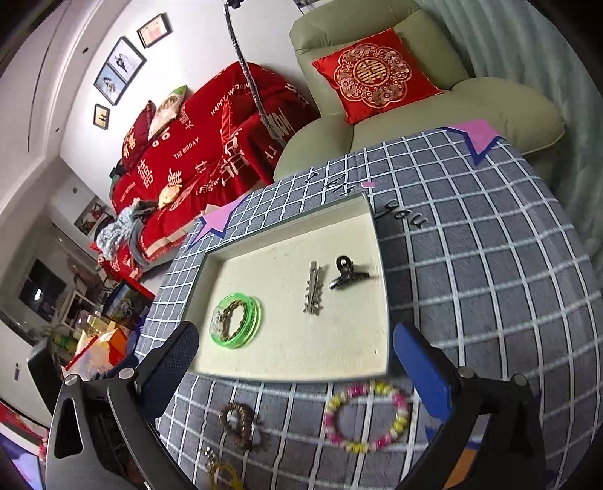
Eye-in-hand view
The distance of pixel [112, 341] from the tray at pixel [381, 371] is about 81.8 cm.
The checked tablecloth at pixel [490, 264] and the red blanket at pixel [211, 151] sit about 169.4 cm from each other.
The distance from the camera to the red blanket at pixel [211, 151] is 145.6 cm.
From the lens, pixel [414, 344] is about 8.4 cm away.
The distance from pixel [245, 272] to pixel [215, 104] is 145.9 cm.
